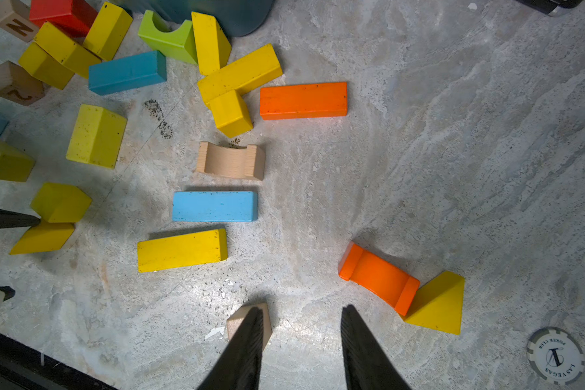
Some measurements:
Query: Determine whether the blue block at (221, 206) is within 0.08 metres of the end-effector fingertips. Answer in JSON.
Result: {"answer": false}
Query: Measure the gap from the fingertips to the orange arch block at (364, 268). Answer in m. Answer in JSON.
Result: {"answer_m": 0.121}
